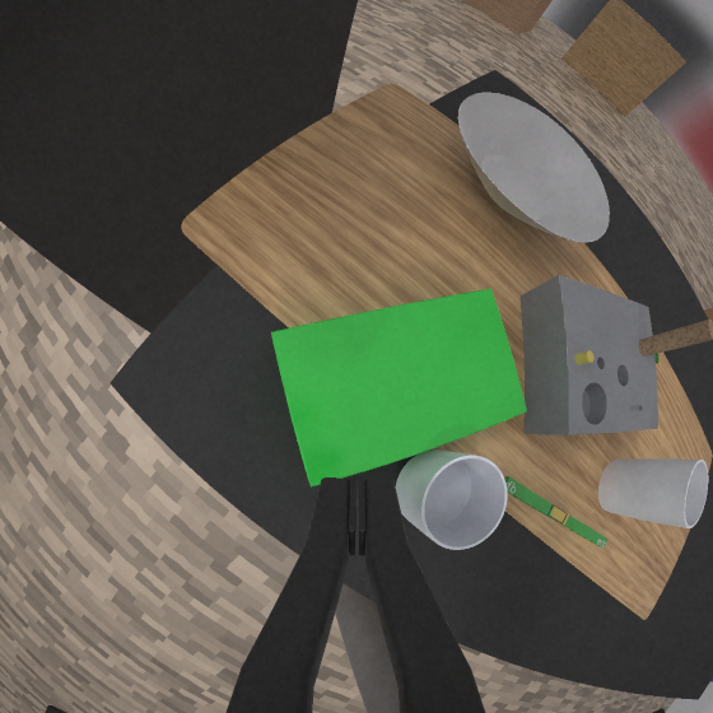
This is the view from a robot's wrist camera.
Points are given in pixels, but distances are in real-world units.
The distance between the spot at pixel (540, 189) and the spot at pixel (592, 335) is 16.4 cm.
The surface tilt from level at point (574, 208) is 46 degrees.
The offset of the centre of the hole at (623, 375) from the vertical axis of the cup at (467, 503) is 15.8 cm.
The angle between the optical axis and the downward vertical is 15 degrees.
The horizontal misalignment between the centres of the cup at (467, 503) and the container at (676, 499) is 19.4 cm.
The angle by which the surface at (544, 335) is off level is 90 degrees.
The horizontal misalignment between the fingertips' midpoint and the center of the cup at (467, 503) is 7.1 cm.
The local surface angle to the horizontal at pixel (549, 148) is 47 degrees.
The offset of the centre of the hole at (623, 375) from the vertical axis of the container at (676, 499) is 10.9 cm.
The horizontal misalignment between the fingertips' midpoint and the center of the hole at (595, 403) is 17.3 cm.
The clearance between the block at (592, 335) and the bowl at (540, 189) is 3.0 cm.
